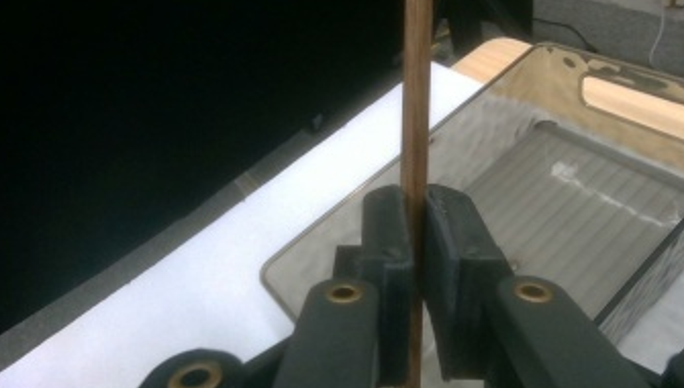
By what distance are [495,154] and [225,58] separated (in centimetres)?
90.4

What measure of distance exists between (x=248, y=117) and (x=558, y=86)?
1.014 meters

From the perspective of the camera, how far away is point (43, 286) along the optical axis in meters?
1.175

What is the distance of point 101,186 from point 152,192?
126 mm

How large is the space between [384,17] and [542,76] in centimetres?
106.4

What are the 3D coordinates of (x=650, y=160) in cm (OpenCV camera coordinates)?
(22.1, -2.4, 30.2)

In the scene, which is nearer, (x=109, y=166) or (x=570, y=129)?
(x=570, y=129)

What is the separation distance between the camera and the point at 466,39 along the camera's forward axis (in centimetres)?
139.9

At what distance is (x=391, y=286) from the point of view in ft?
0.247

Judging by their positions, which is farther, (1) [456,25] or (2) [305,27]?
(1) [456,25]

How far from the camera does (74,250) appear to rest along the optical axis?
3.828 ft

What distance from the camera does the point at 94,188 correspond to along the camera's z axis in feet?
3.622

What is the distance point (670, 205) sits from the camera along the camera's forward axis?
0.911ft

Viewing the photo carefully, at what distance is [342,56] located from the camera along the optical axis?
1.294 metres

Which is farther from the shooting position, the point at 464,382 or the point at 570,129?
the point at 570,129

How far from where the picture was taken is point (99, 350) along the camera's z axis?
371 mm

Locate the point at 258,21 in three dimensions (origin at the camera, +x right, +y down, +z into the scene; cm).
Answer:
(-20.2, -42.0, 109.1)

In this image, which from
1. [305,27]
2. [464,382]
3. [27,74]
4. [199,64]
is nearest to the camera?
[464,382]

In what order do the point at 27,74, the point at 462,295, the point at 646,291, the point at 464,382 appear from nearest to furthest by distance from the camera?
the point at 462,295 < the point at 646,291 < the point at 464,382 < the point at 27,74

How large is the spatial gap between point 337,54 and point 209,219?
630 millimetres

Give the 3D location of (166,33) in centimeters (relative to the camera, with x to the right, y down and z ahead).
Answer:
(-37.9, -34.9, 98.6)

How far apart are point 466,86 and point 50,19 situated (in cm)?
82.2

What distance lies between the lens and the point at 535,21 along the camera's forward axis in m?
1.542
